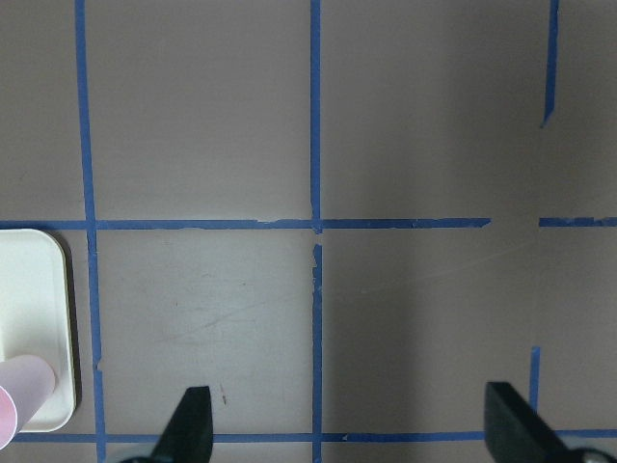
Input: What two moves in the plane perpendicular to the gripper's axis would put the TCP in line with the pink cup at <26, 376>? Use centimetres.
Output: 29.8 centimetres left and 11.6 centimetres down.
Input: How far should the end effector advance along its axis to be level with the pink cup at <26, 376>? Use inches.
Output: Roughly 10.6 inches.
